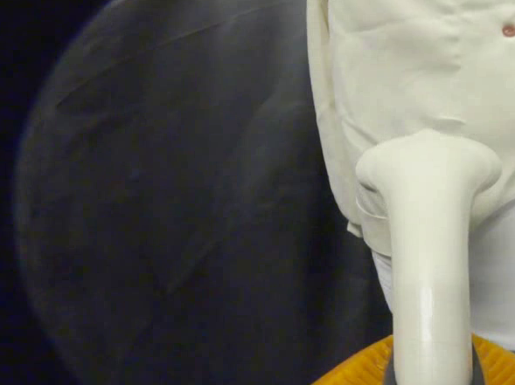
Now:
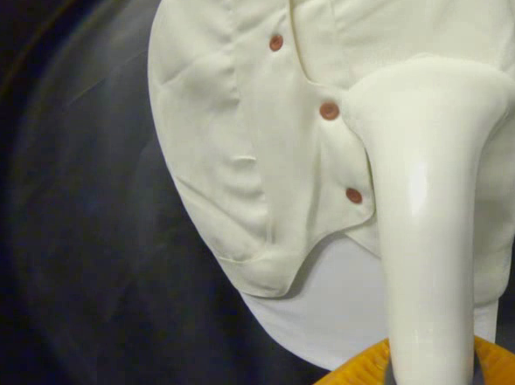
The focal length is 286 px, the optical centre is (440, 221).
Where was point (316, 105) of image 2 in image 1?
out of view
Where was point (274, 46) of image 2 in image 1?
[510, 29]
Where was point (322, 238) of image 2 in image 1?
[513, 197]
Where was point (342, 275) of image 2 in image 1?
[514, 234]
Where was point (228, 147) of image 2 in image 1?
[436, 103]
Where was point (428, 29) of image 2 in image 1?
out of view
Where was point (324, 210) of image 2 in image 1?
out of view
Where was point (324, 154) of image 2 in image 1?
out of view
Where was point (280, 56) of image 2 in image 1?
out of view
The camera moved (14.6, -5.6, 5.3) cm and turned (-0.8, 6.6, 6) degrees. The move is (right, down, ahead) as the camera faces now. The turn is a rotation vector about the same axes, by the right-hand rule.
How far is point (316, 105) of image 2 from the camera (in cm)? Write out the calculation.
Same point in image 1: out of view, so can't triangulate
Estimated depth ≈ 18.0 cm
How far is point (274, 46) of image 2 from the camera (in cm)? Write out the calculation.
Same point in image 1: (510, 29)
Lens distortion: too large to triangulate
Estimated depth ≈ 14.9 cm
